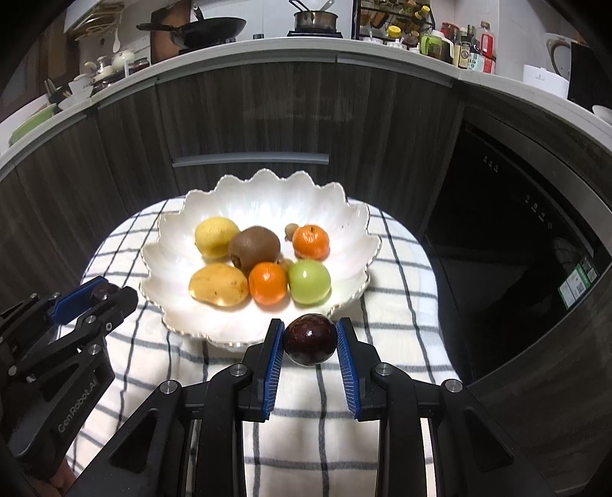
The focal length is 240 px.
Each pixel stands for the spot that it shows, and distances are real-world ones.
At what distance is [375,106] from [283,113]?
0.915 ft

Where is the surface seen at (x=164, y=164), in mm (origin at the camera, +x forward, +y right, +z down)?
(733, -566, -384)

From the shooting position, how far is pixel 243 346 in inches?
6.66

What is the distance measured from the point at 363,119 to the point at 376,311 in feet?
1.97

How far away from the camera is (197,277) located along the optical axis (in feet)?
0.83

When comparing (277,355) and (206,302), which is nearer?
(277,355)

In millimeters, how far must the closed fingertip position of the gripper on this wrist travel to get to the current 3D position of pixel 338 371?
121

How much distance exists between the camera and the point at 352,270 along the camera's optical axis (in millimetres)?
267

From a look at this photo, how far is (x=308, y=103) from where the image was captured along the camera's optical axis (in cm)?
58.3

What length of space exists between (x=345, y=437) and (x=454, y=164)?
770 millimetres

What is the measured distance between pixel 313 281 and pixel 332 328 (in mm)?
132

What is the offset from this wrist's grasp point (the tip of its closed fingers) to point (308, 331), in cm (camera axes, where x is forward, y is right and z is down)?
(-2.2, -0.2, -0.5)

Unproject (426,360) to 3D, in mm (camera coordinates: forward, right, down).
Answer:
(225, 131, 108)

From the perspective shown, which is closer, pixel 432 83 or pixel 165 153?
pixel 432 83

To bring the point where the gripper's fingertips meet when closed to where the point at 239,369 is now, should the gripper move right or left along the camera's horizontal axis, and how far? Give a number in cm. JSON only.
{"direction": "left", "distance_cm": 2.6}

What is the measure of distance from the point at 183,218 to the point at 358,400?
33.2cm

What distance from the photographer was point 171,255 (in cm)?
27.7

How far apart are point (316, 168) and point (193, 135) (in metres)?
0.45

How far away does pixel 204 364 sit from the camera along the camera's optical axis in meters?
0.22

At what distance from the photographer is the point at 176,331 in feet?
0.57

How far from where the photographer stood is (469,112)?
464 millimetres

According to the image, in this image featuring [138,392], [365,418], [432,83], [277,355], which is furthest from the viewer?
[432,83]

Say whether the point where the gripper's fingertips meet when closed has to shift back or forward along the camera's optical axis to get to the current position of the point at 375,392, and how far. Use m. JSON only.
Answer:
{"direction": "back", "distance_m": 0.062}

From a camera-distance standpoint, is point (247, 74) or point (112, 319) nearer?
point (112, 319)

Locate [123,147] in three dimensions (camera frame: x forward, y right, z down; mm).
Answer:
(654, -763, -474)

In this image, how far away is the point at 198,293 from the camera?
9.74 inches

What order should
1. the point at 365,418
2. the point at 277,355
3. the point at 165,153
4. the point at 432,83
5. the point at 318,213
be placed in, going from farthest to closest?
the point at 165,153
the point at 432,83
the point at 318,213
the point at 277,355
the point at 365,418
